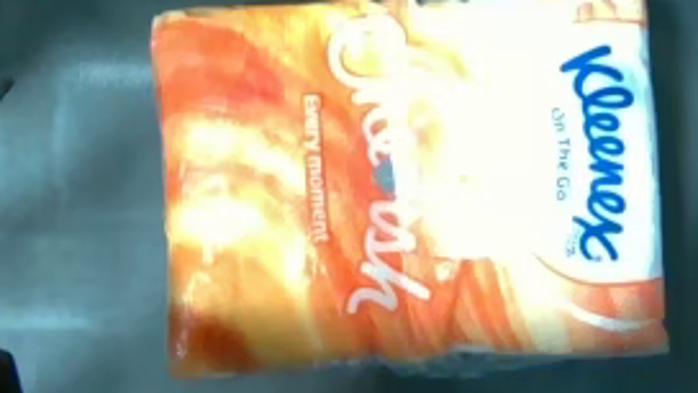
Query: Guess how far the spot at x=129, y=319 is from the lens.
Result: Approx. 14.7 cm
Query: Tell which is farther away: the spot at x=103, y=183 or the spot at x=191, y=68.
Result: The spot at x=103, y=183
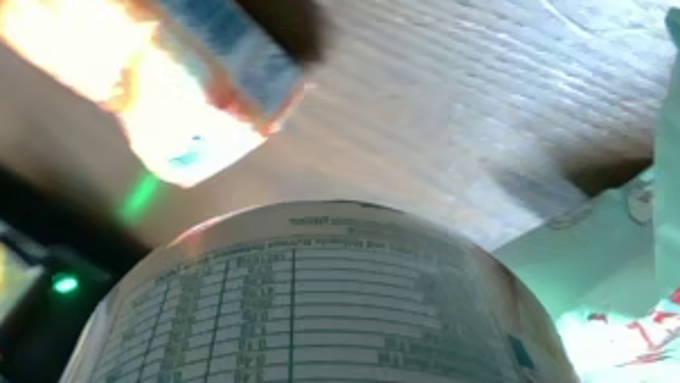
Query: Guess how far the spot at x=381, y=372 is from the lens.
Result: Approx. 6.8 cm
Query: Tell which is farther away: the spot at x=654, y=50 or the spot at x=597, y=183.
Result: The spot at x=597, y=183
